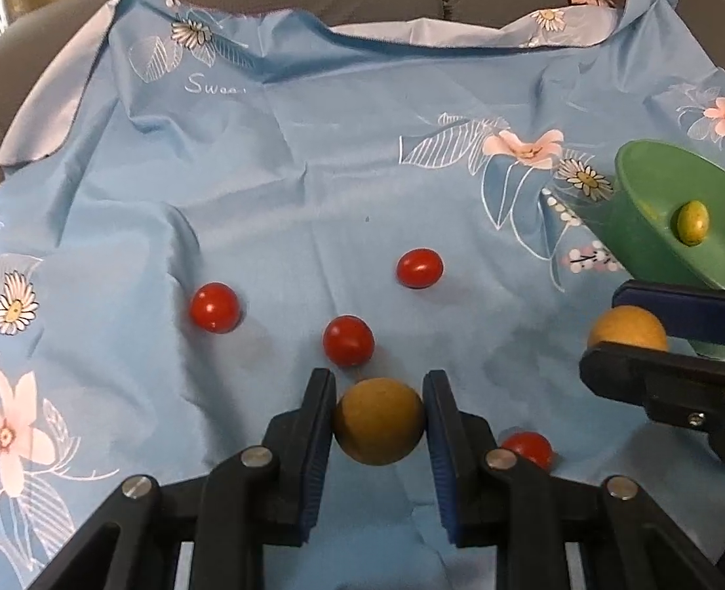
Input: Estimate how far from the lens point (713, 269) is.
Output: 27 centimeters.
Input: How far from point (713, 269) is point (505, 394)?
Output: 26 centimeters.
Input: State how much farther from the camera point (650, 97) is than point (44, 233).
Output: 24 centimeters.
Input: How much distance separates the camera from point (75, 432)?
Output: 19 centimeters.
Input: which is nearer, point (505, 394) or point (408, 20)
Output: Point (505, 394).
Input: Quick sanity check: point (310, 212) more than 60 centimeters out from the camera?
Output: No.
